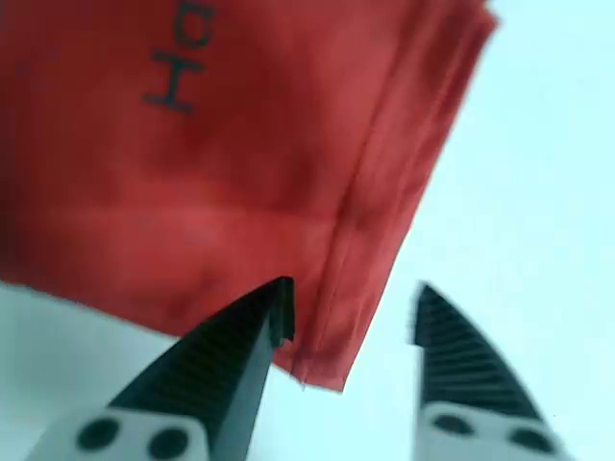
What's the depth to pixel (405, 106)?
15.5 centimeters
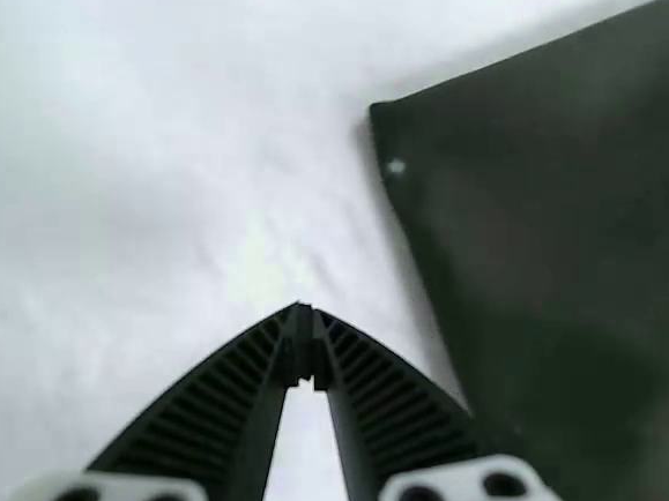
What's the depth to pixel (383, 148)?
17.1 centimeters
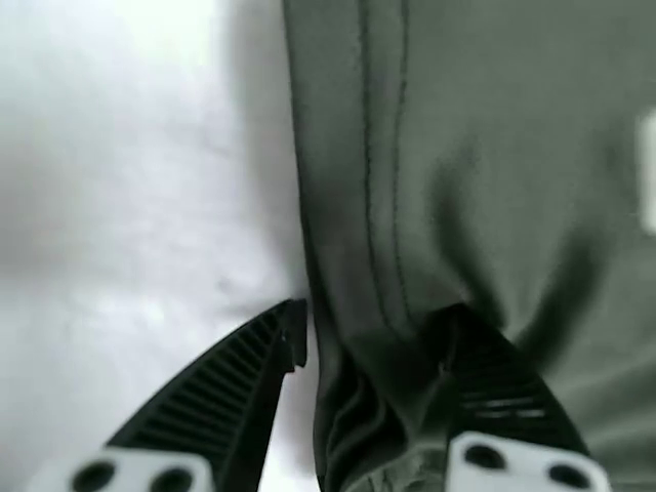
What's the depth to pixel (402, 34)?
10.3 centimeters
